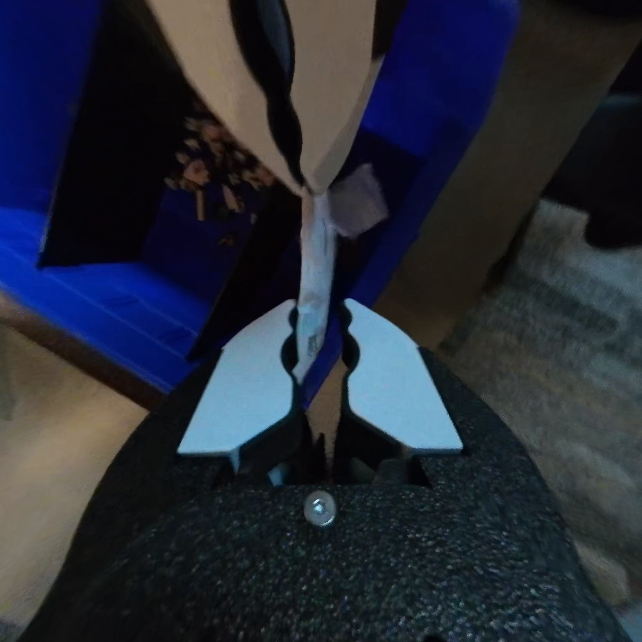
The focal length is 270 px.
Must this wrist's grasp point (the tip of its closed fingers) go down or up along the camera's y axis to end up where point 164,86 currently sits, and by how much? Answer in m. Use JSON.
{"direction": "up", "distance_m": 0.151}

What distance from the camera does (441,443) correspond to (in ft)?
0.211

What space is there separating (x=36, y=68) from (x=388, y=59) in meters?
0.243

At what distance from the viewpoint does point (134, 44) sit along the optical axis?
6.17 inches

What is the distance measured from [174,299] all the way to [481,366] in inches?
36.47

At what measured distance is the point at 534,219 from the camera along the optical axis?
76.2 cm

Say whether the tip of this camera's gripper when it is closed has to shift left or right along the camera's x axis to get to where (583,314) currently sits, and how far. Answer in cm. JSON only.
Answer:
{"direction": "right", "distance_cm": 76.8}

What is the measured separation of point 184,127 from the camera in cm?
21.4

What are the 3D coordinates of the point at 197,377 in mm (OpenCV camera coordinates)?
(-38, 17, 83)

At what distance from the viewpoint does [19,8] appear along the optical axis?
0.170m

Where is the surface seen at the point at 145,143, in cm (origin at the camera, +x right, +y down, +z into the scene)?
(-12.6, -12.7, 19.3)

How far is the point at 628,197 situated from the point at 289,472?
0.382 meters

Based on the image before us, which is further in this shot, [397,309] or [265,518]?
[397,309]

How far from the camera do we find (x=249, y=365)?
87 millimetres

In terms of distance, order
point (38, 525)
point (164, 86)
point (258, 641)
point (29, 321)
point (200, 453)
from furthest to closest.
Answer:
point (38, 525)
point (29, 321)
point (164, 86)
point (200, 453)
point (258, 641)

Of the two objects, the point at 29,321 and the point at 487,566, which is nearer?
the point at 487,566

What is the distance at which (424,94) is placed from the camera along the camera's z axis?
0.145 metres

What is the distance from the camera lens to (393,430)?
67 millimetres

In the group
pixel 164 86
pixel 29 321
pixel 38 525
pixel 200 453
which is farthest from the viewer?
pixel 38 525

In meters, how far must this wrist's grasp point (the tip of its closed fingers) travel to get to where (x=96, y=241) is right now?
0.181

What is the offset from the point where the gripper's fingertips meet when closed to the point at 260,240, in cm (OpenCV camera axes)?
(-3.7, -4.0, 1.9)

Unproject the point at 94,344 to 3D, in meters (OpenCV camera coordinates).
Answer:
(-0.125, 0.013, 0.149)

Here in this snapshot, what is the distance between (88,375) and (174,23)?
0.279 m

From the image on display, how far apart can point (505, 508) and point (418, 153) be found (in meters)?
0.209

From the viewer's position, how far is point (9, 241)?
182 mm

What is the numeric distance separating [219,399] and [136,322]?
0.136m

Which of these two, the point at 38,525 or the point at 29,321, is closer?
the point at 29,321
